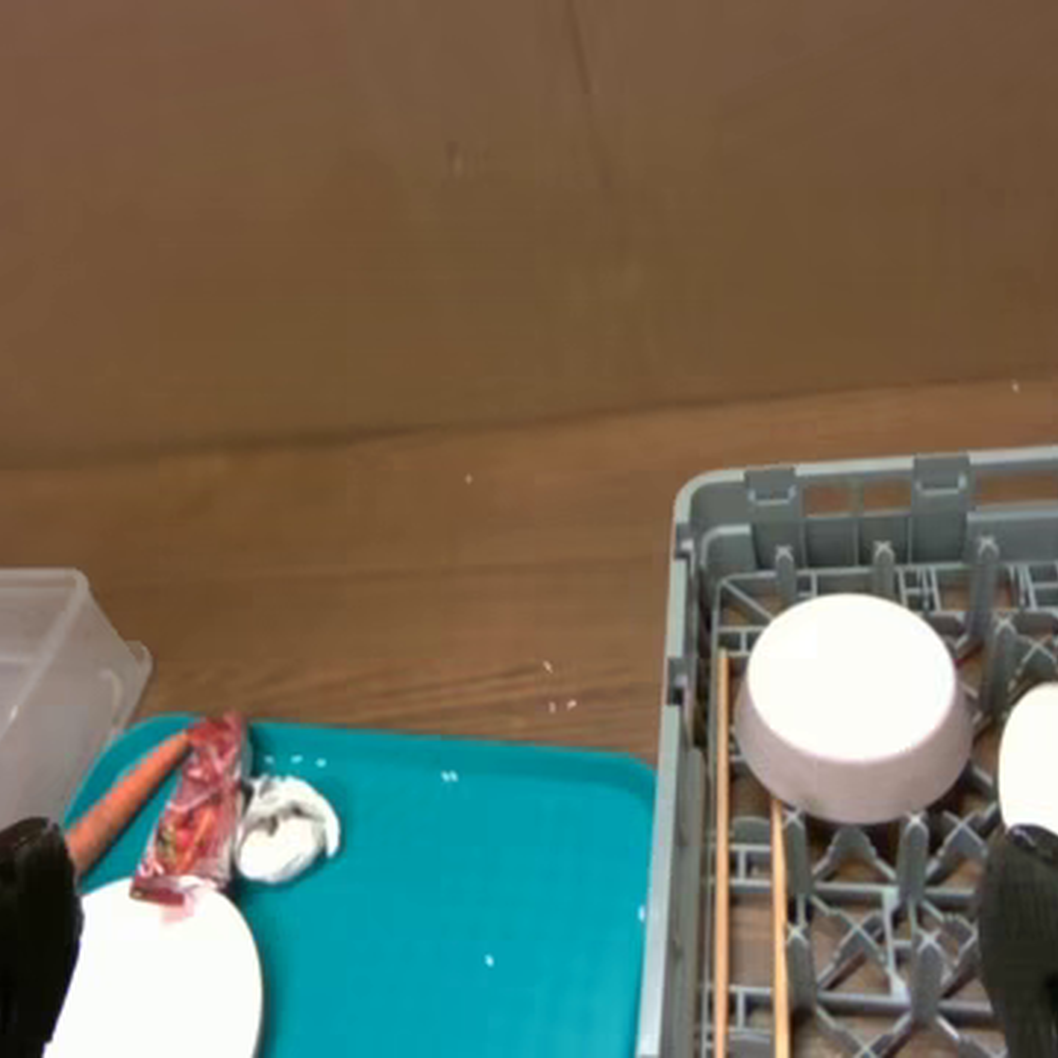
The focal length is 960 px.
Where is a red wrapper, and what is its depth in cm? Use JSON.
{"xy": [192, 847], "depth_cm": 57.0}
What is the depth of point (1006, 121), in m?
0.579
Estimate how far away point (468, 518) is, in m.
0.756
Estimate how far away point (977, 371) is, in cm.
71.3
